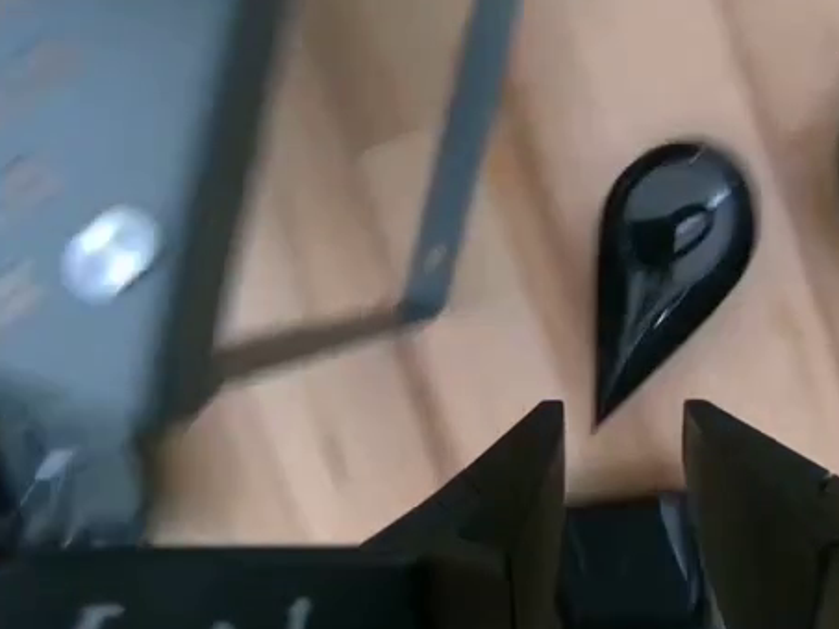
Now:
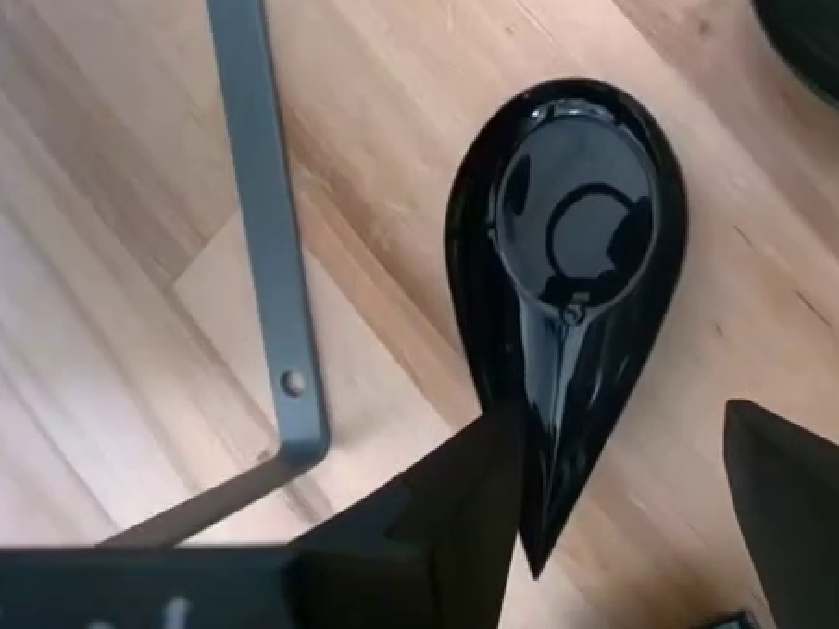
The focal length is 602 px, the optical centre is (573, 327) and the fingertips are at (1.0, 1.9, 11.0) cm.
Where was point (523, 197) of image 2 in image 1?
[654, 198]
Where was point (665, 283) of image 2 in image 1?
[720, 294]
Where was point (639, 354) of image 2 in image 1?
[691, 325]
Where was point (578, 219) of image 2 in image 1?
[684, 225]
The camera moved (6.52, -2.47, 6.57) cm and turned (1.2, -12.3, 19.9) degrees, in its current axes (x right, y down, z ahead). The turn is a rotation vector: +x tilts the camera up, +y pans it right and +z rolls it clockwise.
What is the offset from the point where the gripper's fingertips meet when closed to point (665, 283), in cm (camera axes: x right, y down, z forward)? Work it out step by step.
Match in image 1: (720, 294)
Lens distortion: small
Without the rotation = (720, 294) rotated by (-1.2, 12.3, -19.9) degrees = (844, 229)
Shift in x = 844 − 665 = 179 px
Pixels from centre = 844 − 573 = 271 px
Depth = (focal length × move right − pixels from centre × move ahead) ÷ shift = (602 × 6.52 − 271 × 6.57) ÷ 179 = (3925.04 − 1780.47) ÷ 179 = 2144.57 ÷ 179 = 12.0 cm
Right of the camera = (x − centre x) × depth ÷ focal length = (665 − 573) × 12.0 ÷ 602 = 1.8 cm
Down from the camera = (y − centre y) × depth ÷ focal length = (283 − 327) × 12.0 ÷ 602 = -0.9 cm
From the fingertips = (right, down, depth) − fingertips = (1.8, -0.9, 12.0) − (1.0, 1.9, 11.0) = (0.8, -2.8, 1.0) cm
Between the fingers? no
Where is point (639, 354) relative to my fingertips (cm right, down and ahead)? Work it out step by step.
Match in image 1: (691, 325)
Lens distortion: small
Without the rotation = (691, 325) rotated by (-1.2, 12.3, -19.9) degrees = (824, 272)
Shift in x = 824 − 639 = 185 px
Pixels from centre = 824 − 573 = 251 px
Depth = (focal length × move right − pixels from centre × move ahead) ÷ shift = (602 × 6.52 − 251 × 6.57) ÷ 185 = (3925.04 − 1649.07) ÷ 185 = 2275.97 ÷ 185 = 12.3 cm
Right of the camera = (x − centre x) × depth ÷ focal length = (639 − 573) × 12.3 ÷ 602 = 1.3 cm
Down from the camera = (y − centre y) × depth ÷ focal length = (354 − 327) × 12.3 ÷ 602 = 0.6 cm
From the fingertips = (right, down, depth) − fingertips = (1.3, 0.6, 12.3) − (1.0, 1.9, 11.0) = (0.3, -1.3, 1.3) cm
Between the fingers? no
